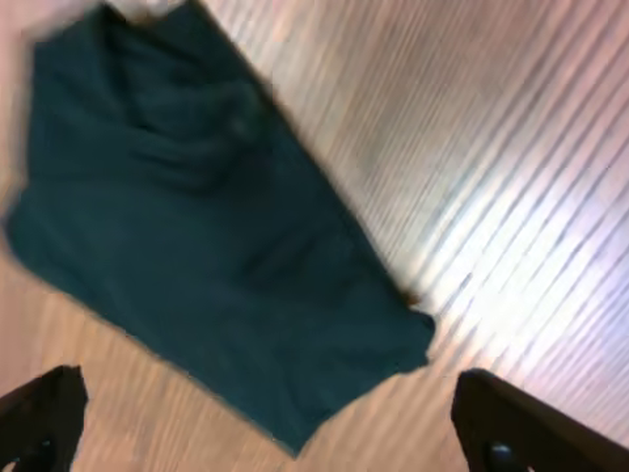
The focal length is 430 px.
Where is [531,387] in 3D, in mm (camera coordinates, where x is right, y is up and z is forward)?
(118, -83, 245)

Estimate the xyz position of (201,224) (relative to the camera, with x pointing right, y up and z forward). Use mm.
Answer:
(-56, 5, 203)

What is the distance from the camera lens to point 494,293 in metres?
0.222

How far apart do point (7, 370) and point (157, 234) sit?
5.58 inches

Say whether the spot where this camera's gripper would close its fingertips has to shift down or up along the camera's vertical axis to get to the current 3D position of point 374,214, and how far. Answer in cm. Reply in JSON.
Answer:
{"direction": "up", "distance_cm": 4.5}

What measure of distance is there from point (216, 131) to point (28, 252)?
0.402ft

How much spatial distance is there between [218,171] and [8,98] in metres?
0.102

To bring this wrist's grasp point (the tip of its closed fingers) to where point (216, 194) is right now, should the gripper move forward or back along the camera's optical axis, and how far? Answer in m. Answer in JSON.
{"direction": "forward", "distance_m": 0.104}

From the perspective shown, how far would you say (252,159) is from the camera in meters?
0.192

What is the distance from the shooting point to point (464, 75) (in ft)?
0.596

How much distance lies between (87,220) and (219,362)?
10.5 cm

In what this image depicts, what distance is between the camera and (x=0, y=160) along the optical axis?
191mm

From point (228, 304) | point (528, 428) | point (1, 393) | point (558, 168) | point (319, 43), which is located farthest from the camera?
point (1, 393)

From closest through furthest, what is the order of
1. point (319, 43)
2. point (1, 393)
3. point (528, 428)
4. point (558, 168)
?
point (528, 428) < point (319, 43) < point (558, 168) < point (1, 393)

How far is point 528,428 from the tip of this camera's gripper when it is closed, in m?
0.050

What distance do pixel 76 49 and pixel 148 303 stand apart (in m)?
0.127

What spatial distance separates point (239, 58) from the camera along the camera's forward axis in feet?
0.577

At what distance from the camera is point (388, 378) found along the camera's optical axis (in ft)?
0.790

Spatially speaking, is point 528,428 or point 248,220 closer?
point 528,428

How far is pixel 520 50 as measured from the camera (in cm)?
17.9

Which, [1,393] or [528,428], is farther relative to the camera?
[1,393]

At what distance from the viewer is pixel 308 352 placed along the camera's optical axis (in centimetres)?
23.3

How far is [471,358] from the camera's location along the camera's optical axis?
0.238 metres

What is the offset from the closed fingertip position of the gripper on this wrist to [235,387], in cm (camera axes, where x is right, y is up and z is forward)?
(-3.6, -5.3, 14.9)

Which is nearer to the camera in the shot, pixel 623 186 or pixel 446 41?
pixel 446 41

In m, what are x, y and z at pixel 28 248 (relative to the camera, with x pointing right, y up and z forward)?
(-0.151, -0.007, 0.208)

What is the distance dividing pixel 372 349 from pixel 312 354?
3.2 centimetres
